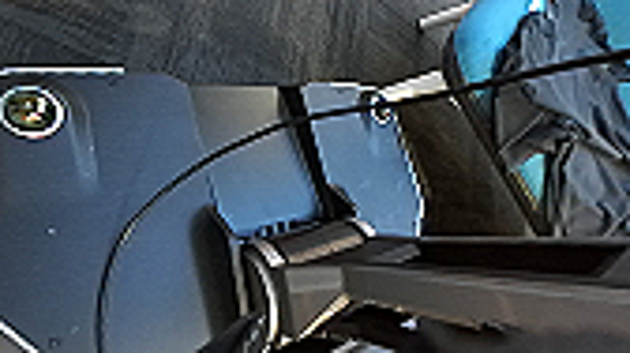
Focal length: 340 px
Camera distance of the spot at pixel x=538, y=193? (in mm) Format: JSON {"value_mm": 771}
